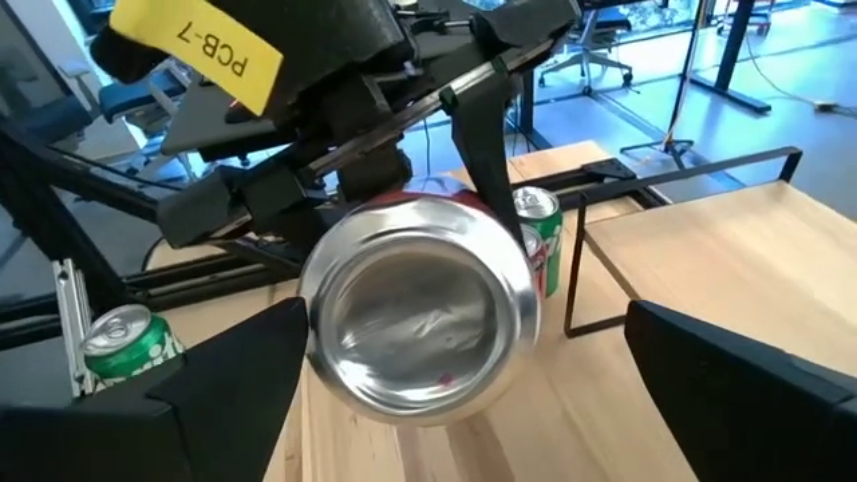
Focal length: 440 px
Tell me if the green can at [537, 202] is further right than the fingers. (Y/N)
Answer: Y
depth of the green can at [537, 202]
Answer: 44.4 centimetres.
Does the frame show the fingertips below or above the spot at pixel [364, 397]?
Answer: Above.
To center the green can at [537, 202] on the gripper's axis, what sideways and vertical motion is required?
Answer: Right: 9.1 centimetres, then down: 6.4 centimetres.
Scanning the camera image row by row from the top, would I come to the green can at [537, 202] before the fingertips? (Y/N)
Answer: Y.
